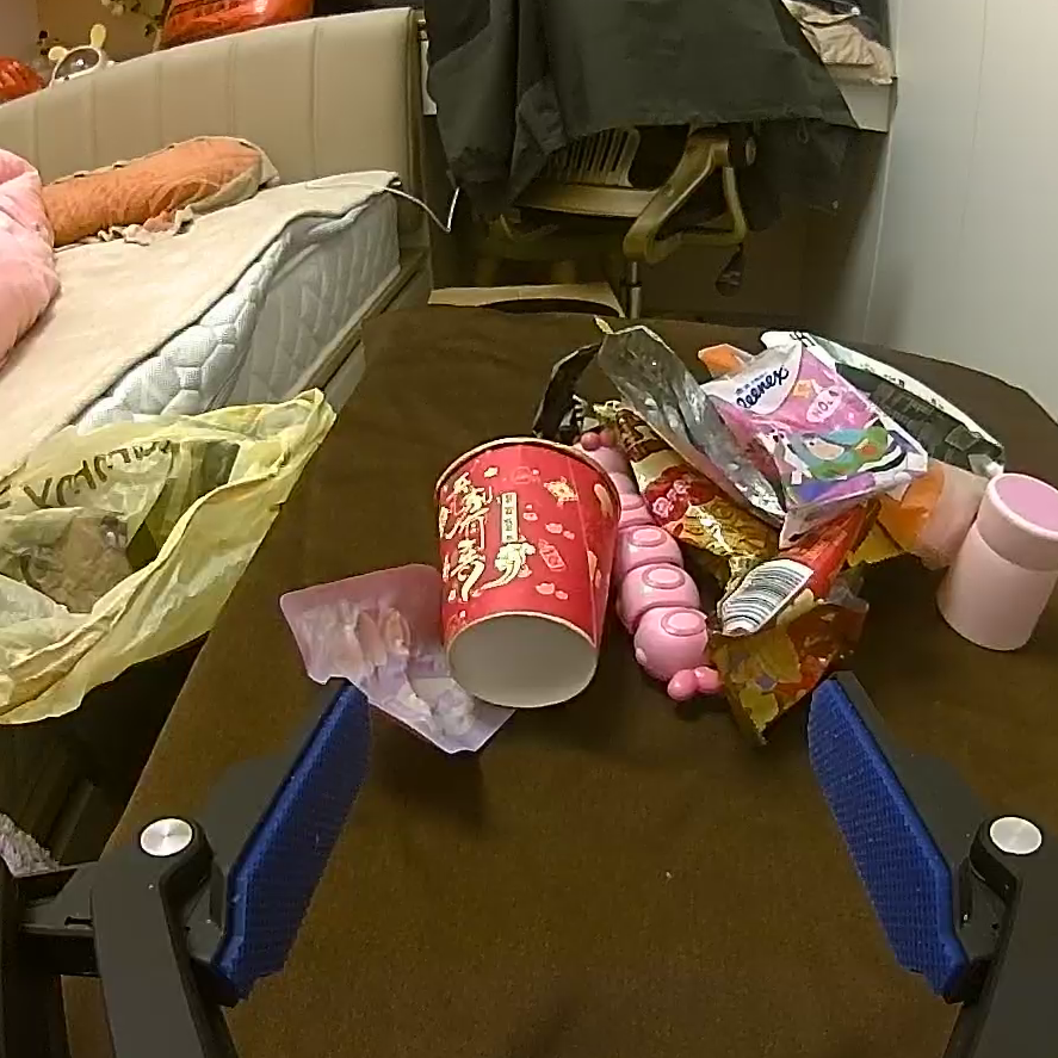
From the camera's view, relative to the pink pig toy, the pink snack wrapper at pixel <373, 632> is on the left.
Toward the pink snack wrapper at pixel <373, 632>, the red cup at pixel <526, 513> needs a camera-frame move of 5 centimeters to the left, 4 centimeters down and 2 centimeters back.
